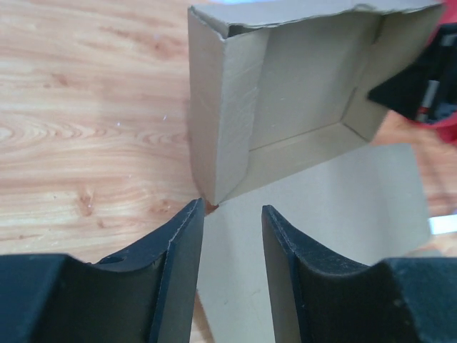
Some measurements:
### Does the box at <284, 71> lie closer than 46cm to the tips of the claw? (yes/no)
Yes.

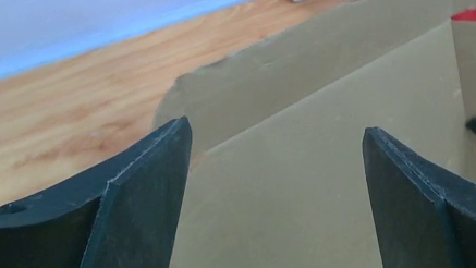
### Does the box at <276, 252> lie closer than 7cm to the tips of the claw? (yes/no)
No.

